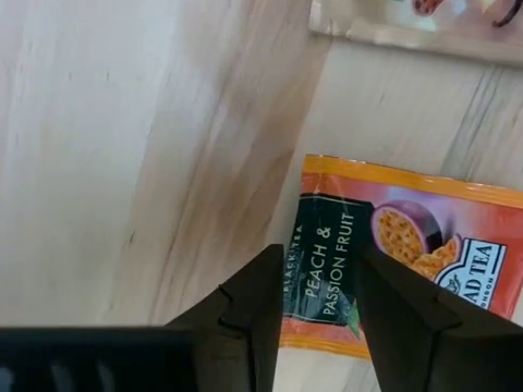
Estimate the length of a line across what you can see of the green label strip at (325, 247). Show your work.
Actual size ≈ 3.9 cm
Edges: (312, 321), (335, 196)
Size in pixels = √((335 - 312)² + (321 - 196)²) = 127 px
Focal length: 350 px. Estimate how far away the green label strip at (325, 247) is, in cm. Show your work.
Distance from the camera = focal length · actual size / size in pixels = 350 · 3.9 / 127 = 10.7 cm
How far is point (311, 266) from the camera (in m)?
0.10
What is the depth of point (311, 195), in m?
0.10
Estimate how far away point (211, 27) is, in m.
0.10
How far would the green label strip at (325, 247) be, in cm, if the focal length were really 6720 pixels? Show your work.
Distance from the camera = focal length · actual size / size in pixels = 6720 · 3.9 / 127 = 206.4 cm
